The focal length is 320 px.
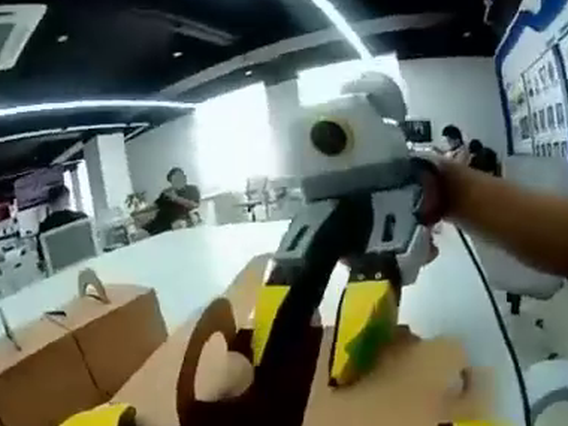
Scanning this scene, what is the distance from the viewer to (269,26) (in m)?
3.32

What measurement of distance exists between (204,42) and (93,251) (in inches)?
109.55

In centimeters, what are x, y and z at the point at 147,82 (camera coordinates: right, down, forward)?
(-192.4, -196.4, 398.9)

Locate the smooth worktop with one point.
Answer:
(211, 254)

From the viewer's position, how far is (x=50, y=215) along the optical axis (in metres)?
1.82

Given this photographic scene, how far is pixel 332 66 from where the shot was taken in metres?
4.20

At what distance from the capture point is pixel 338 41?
12.340ft

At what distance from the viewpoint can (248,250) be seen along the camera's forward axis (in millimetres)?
722

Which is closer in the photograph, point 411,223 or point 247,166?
point 411,223

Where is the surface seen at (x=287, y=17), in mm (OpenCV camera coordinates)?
(51, -2315, 3168)

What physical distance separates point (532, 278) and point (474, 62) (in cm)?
375.6

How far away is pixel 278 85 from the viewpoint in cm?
457.5

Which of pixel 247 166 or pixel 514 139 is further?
pixel 247 166

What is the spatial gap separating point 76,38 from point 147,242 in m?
2.62

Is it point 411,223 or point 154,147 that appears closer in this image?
point 411,223

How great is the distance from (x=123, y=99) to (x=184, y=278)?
4449 millimetres

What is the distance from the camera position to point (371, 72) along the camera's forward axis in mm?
207

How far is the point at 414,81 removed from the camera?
3.81 m
